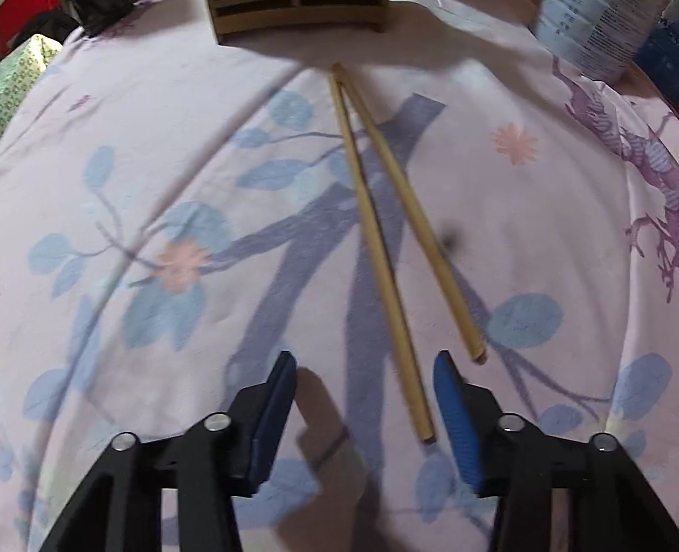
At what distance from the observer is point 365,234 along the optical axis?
150 millimetres

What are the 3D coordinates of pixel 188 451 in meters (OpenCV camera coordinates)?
(-0.037, 0.041, 0.065)

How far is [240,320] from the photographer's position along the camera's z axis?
5.38 inches

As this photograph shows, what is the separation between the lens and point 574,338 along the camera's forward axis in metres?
0.134

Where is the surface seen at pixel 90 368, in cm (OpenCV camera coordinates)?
(-12.4, 4.5, 12.5)

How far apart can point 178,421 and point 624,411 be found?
221 mm

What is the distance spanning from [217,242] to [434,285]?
0.102 metres

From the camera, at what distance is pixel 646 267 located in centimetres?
14.8

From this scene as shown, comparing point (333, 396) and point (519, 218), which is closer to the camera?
point (333, 396)

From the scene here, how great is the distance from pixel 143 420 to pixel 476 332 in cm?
15.3

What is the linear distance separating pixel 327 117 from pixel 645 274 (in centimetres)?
22.6

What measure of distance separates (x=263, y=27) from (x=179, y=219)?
179 mm

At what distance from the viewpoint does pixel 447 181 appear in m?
0.164

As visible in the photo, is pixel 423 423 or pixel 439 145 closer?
pixel 423 423

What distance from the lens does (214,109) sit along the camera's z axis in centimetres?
18.2

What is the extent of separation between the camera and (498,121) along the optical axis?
182 mm

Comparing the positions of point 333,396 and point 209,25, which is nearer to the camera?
point 333,396

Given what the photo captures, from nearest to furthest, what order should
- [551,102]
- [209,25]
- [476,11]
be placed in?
[551,102], [209,25], [476,11]

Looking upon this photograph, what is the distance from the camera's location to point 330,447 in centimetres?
11.9

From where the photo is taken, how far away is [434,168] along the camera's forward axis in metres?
0.167

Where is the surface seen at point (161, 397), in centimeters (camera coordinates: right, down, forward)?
(-7.9, 5.3, 12.3)

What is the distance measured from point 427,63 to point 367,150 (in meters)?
0.106

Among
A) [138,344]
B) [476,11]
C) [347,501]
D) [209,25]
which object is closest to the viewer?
[347,501]
